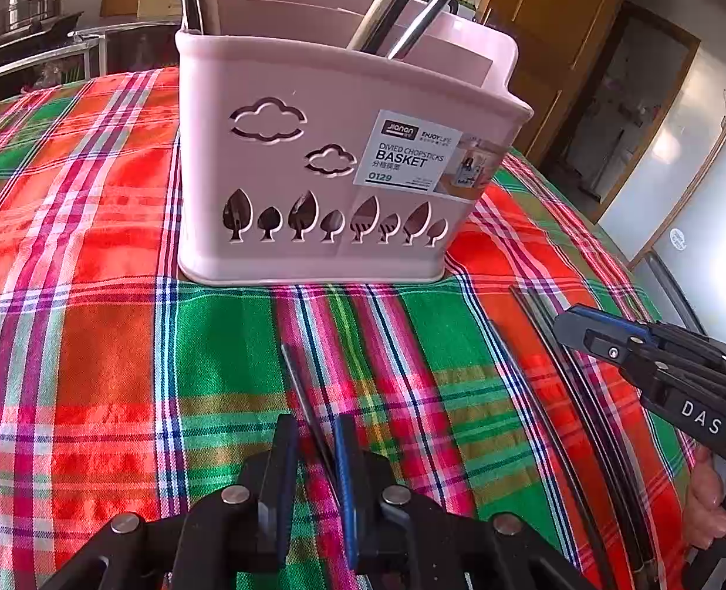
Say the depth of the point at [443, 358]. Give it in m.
0.167 m
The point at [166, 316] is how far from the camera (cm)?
13.3 cm
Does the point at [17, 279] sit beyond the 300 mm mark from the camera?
No
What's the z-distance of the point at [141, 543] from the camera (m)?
0.051 m
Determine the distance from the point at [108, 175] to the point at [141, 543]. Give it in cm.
22.0 cm
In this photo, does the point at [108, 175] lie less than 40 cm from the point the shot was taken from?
Yes
